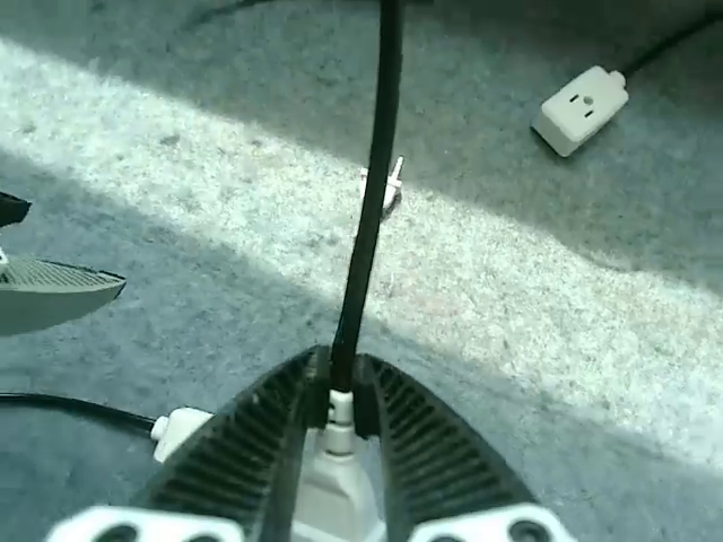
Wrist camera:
[request] Along the viewing direction, how far away is point (498, 111)? No need to be exact.
[reply] 31cm
[request] Along the viewing direction, how far away is point (2, 186)? No need to be exact.
[reply] 30cm
[request] Along the viewing direction, how far away is point (273, 392)? No need to be exact.
[reply] 11cm
[request] Along the viewing direction, how far away is point (278, 79)? No need to be exact.
[reply] 31cm
[request] Along the viewing direction, how far away is point (224, 349)? No need to be exact.
[reply] 28cm
